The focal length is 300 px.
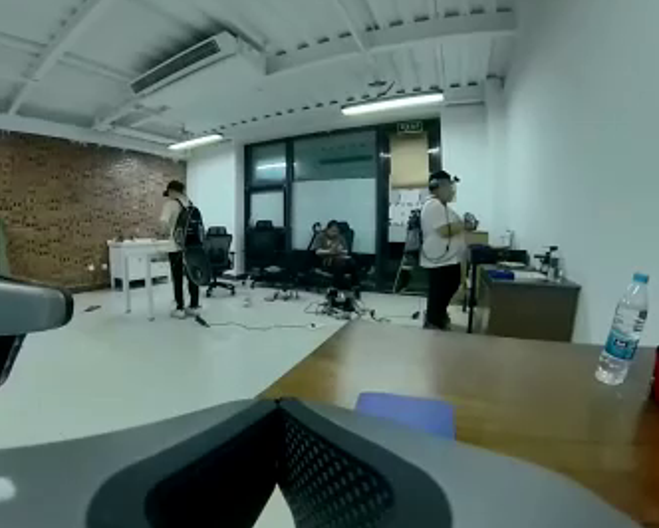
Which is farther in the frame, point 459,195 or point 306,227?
point 306,227

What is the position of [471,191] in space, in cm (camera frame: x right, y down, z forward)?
(181.0, -90.0, 365.1)

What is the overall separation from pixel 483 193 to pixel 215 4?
3.51 m

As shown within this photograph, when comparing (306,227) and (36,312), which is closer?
(36,312)

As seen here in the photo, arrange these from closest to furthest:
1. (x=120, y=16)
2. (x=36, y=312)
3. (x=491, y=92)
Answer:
1. (x=36, y=312)
2. (x=120, y=16)
3. (x=491, y=92)

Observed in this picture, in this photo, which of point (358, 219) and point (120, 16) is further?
point (358, 219)

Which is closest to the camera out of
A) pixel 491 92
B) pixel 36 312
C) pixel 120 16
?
pixel 36 312

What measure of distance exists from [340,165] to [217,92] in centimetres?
217.9

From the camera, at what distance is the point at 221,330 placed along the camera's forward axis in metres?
2.70

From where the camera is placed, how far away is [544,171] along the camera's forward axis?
190.9cm

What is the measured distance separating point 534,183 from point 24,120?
5961 millimetres

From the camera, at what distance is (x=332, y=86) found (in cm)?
354.6

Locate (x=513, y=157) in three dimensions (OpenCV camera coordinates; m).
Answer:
(1.938, -1.081, 2.861)

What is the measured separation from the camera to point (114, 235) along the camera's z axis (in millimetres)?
4125

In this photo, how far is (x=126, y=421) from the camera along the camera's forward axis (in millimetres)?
1271

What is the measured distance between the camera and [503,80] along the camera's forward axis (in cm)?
291.4

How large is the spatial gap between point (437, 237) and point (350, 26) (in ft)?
6.50

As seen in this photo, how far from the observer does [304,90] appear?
11.898 feet

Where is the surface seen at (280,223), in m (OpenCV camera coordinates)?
(-0.809, -0.687, 4.951)

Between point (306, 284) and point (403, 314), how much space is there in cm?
173.9

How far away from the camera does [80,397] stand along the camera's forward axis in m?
1.37

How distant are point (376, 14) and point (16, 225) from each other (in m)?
4.97

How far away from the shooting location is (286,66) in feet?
8.83
